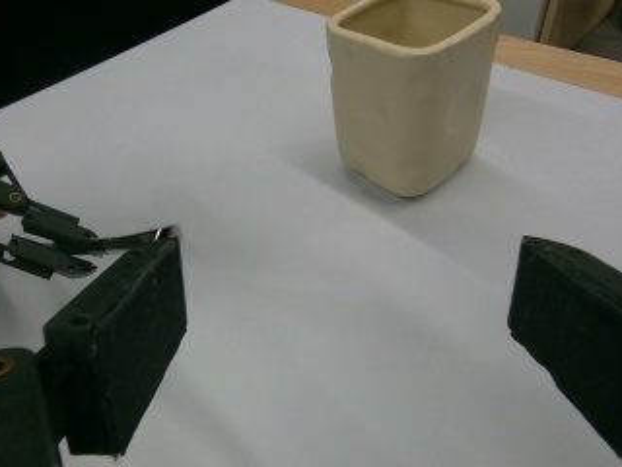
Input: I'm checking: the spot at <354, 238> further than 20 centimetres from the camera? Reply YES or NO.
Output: YES.
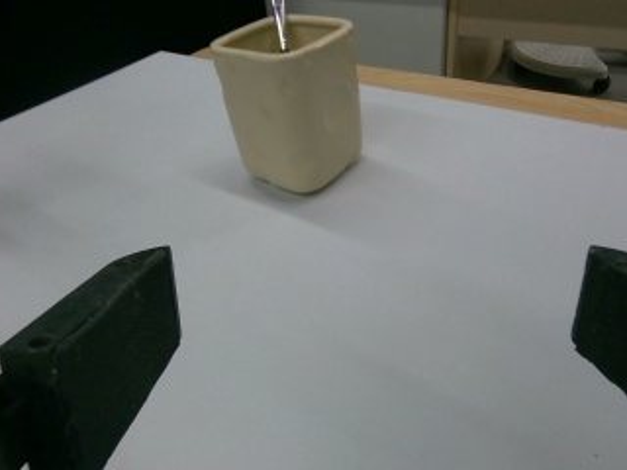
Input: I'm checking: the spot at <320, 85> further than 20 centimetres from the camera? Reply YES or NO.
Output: YES.
